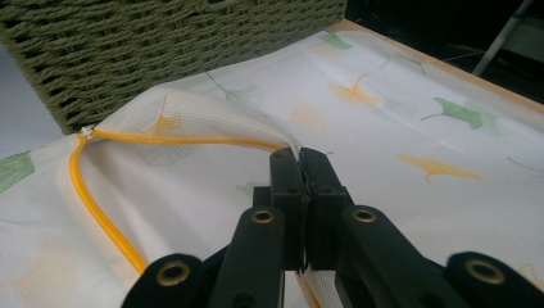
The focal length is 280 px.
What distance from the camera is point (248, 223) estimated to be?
0.222 ft

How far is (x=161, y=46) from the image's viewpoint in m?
0.250

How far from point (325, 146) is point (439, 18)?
1.714m

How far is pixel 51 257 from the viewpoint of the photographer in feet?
0.579

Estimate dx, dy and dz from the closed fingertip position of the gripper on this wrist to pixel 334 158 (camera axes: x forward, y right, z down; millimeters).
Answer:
(145, 49, -2)

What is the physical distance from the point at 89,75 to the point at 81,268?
146 millimetres

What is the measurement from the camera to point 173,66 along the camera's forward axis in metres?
0.269

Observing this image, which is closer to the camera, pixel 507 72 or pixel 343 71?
pixel 343 71

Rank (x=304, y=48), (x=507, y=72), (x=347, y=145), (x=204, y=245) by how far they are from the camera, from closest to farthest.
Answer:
(x=204, y=245)
(x=347, y=145)
(x=304, y=48)
(x=507, y=72)

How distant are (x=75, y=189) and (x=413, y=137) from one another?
0.998ft

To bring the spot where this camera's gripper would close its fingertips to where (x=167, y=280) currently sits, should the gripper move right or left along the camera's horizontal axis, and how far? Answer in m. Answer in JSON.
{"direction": "left", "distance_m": 0.029}

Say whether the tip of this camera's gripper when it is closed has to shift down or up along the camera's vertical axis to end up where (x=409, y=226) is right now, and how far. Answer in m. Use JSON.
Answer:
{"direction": "down", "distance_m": 0.051}

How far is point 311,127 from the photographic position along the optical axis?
11.06 inches

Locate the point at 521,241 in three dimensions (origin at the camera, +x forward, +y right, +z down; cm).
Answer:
(21.7, 19.5, 6.9)

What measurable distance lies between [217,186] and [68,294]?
113mm

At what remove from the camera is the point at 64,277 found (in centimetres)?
17.0

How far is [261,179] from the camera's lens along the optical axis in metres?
0.230

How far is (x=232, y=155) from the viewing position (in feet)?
0.791

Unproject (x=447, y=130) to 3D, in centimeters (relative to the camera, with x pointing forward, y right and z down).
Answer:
(29.4, 18.6, -2.5)

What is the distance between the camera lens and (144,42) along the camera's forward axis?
9.36 inches

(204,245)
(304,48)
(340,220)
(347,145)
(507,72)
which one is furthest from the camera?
(507,72)

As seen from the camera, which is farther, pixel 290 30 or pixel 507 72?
pixel 507 72

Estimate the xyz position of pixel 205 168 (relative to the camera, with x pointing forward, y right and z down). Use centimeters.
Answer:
(23.2, -5.5, 1.2)

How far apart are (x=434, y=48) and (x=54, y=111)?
1892mm

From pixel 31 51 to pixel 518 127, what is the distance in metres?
0.452

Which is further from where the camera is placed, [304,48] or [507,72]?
[507,72]

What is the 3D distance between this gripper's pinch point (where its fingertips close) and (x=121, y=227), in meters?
0.149
